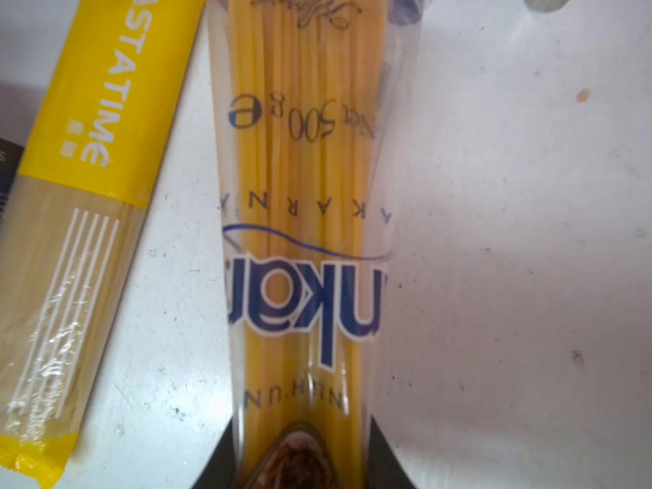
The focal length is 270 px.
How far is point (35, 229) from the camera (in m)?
0.159
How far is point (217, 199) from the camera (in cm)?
17.3
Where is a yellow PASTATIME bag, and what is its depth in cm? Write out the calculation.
Pixel: (38, 327)
Edges: (6, 205), (134, 247)
Size in pixels = sqrt((134 - 6)^2 + (247 - 205)^2) = 135 px
Actual size: about 7.9 cm
Depth = focal length * actual size / size in pixels = 270 * 7.9 / 135 = 15.8 cm
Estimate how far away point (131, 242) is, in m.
0.170
